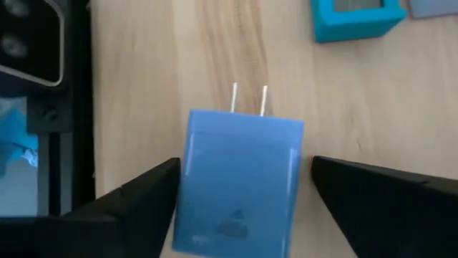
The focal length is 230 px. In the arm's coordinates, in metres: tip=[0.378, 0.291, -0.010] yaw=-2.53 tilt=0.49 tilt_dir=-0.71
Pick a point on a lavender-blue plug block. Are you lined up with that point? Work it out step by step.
Lavender-blue plug block: pixel (242, 178)
Spot straight below the gripper: (250, 167)
Offset right in the image ≈ -0.002 m
Offset up in the image ≈ -0.002 m
Image right, in the arm's axes = (cos(yaw), sin(yaw)) = (cos(-2.53), sin(-2.53)) = (-0.819, -0.574)
Image up, in the arm's axes = (-sin(yaw), cos(yaw)) = (0.574, -0.819)
Move = offset right × image right + offset up × image up = -0.002 × (-0.819, -0.574) + (-0.002) × (0.574, -0.819) = (0.000, 0.003) m
New position = tip + move = (0.378, 0.291) + (0.000, 0.003) = (0.378, 0.294) m
Distance to move = √(0.000² + 0.003²) = 0.003 m
Lined up (within 0.02 m)? 0.003 < 0.02, so yes
